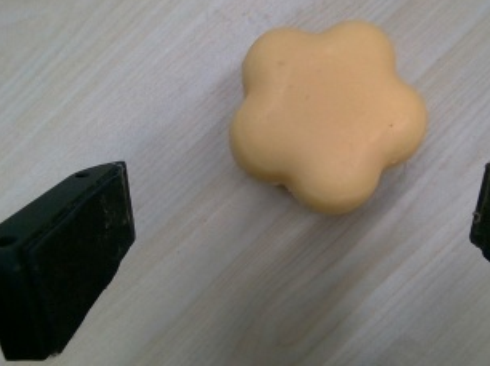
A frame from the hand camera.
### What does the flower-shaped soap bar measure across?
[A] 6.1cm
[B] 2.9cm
A

